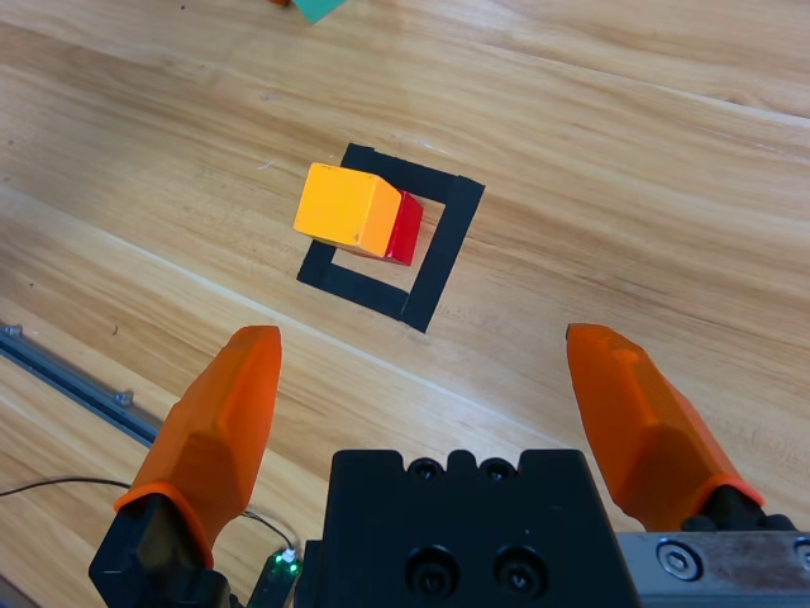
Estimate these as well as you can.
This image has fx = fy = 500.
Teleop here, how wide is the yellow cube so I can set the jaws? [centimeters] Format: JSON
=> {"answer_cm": 5.2}
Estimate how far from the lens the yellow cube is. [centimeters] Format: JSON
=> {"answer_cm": 25.6}
